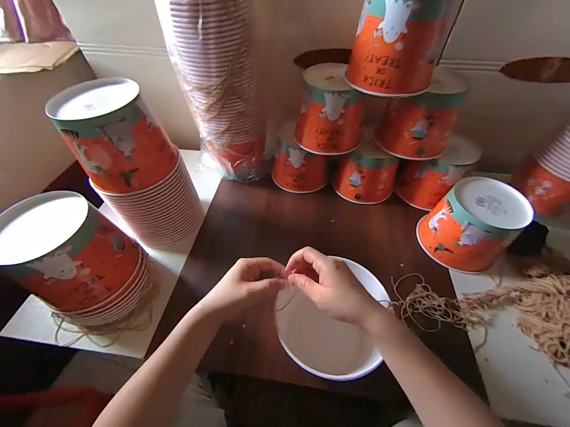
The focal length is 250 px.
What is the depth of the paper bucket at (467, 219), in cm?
50.0
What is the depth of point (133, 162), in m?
0.418
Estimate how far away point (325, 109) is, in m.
0.474
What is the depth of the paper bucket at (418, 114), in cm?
51.4
